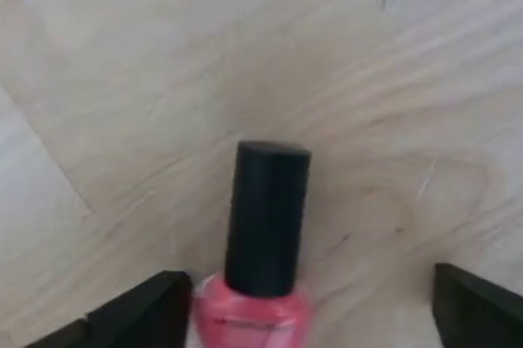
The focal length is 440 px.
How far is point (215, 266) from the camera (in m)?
0.10
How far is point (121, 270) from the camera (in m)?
0.10
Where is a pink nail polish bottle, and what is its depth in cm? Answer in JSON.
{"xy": [253, 340], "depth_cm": 8.9}
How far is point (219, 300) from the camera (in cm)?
8.9
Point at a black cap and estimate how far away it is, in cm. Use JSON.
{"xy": [268, 219], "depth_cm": 8.4}
